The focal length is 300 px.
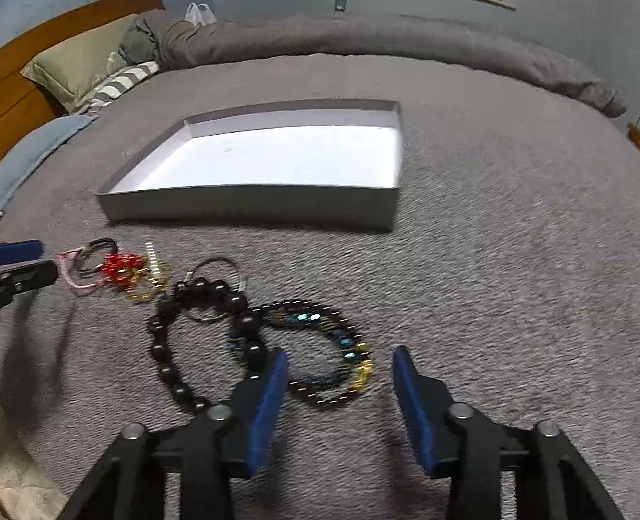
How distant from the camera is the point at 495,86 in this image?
1.614ft

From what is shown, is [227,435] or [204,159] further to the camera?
[204,159]

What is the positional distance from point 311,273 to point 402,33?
2.554 ft

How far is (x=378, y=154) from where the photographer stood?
0.278 meters

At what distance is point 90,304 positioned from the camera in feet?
0.606

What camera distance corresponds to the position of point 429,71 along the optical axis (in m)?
0.540

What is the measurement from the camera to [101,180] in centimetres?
34.6

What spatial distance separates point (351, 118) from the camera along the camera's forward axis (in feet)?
1.059

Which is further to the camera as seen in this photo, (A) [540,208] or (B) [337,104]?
(B) [337,104]

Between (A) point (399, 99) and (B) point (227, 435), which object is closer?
(B) point (227, 435)

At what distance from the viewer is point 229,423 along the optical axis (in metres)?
0.072

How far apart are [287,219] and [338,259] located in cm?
5.3

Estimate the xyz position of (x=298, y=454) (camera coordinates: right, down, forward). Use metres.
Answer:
(-0.012, 0.095, 0.124)

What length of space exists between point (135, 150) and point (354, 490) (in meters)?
0.511

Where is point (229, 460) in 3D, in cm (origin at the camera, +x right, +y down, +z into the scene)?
(-2.4, 5.0, 6.0)

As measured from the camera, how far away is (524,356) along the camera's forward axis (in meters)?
0.133

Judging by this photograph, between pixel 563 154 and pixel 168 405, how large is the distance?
0.501 m
